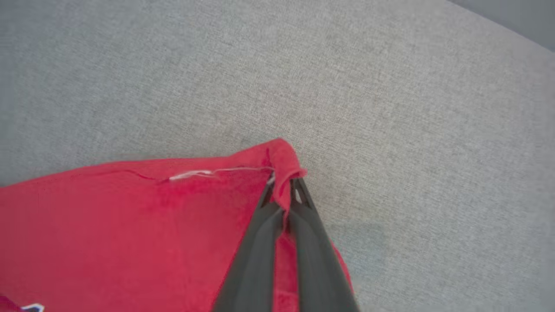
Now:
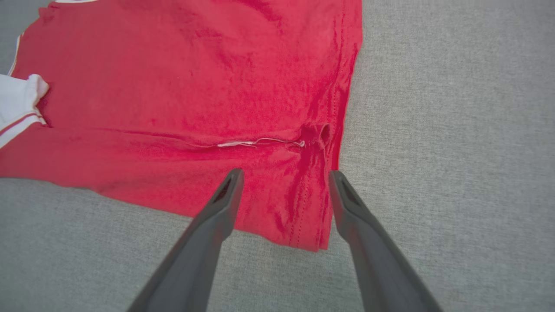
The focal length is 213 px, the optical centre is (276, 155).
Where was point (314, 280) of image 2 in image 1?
out of view
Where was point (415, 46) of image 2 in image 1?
[433, 242]
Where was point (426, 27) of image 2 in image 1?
[455, 220]
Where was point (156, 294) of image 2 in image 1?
on the gripper
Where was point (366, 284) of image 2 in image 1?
on the gripper
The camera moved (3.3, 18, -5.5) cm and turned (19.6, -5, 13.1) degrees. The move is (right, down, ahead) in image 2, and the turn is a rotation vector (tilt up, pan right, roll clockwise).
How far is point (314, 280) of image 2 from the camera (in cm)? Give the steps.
In image 1: out of view, so can't triangulate
Estimated depth: about 14.1 cm
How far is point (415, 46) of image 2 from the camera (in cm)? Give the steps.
In image 1: (433, 242)
Lens distortion: small
Without the rotation = (433, 242) rotated by (-19.6, 5, -13.1) degrees = (533, 300)
Shift in y = 300 - 46 = 254 px
Pixels from centre = 300 - 155 = 145 px
Depth = (focal length * move down - pixels from centre * move ahead) / shift = (213 * 18 - 145 * (-5.5)) / 254 = (3834 - (-797.5)) / 254 = 4631.5 / 254 = 18.2 cm
